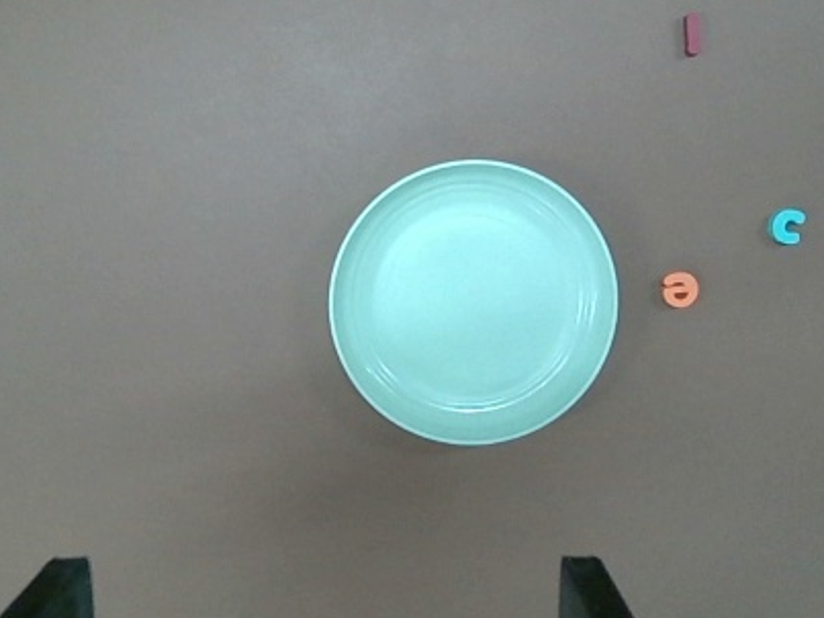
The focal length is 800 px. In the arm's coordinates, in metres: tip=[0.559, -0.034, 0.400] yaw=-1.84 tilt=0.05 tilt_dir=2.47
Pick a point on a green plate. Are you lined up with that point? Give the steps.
Green plate: at (475, 281)
Where the gripper would land: (375, 287)
Offset right in the image ≈ 0.070 m
Offset up in the image ≈ 0.003 m
Image right, in the arm's axes = (cos(yaw), sin(yaw)) = (cos(-1.84), sin(-1.84)) = (-0.266, -0.964)
Image up, in the arm's axes = (-sin(yaw), cos(yaw)) = (0.964, -0.266)
Move = offset right × image right + offset up × image up = 0.070 × (-0.266, -0.964) + 0.003 × (0.964, -0.266) = (-0.016, -0.068) m
Target = tip + move = (0.559, -0.034) + (-0.016, -0.068) = (0.543, -0.102) m
Length of the move = √((-0.016)² + (-0.068)²) = 0.070 m
Lined up (within 0.02 m)? 0.070 ≥ 0.02, so no
